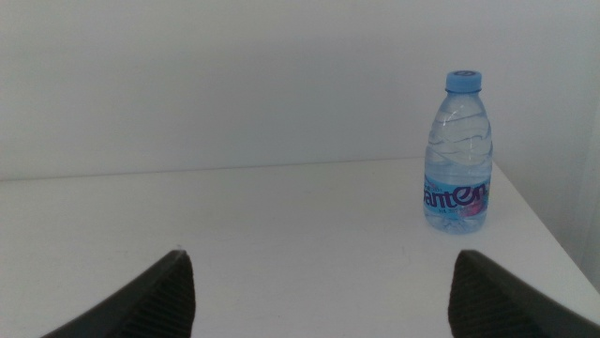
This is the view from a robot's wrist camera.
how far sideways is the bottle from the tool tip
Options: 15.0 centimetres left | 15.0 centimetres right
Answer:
15.0 centimetres right
